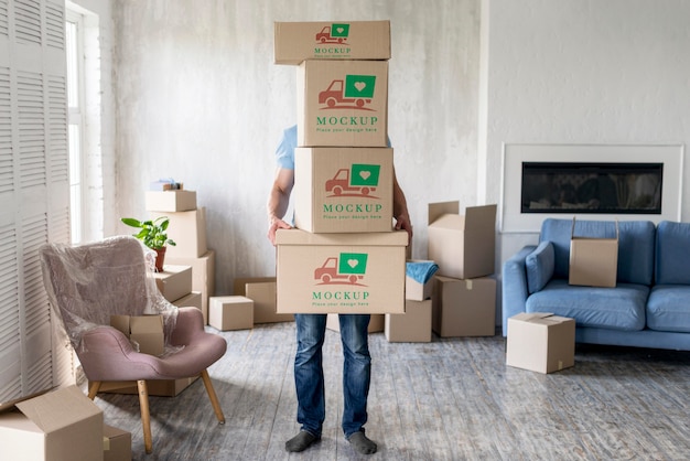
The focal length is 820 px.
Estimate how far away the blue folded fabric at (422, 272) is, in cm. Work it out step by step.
Opposite edges: (405, 269), (438, 269)
True size: about 21.0 cm
Size in pixels = 438 - 405 = 33 px
Distance = focal length * true size / size in pixels = 820 * 21.0 / 33 = 521.8 cm
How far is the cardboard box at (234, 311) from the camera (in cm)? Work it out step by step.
Opposite edges: (208, 313), (254, 313)
True size: about 31.0 cm
Size in pixels = 254 - 208 = 46 px
Distance = focal length * true size / size in pixels = 820 * 31.0 / 46 = 552.6 cm
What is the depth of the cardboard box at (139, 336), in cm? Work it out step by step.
Opposite edges: (110, 324), (162, 324)
True size: about 23.3 cm
Size in pixels = 162 - 110 = 52 px
Distance = focal length * true size / size in pixels = 820 * 23.3 / 52 = 367.4 cm
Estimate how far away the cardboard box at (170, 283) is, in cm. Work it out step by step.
Opposite edges: (154, 277), (192, 277)
True size: about 21.2 cm
Size in pixels = 192 - 154 = 38 px
Distance = focal length * true size / size in pixels = 820 * 21.2 / 38 = 457.5 cm
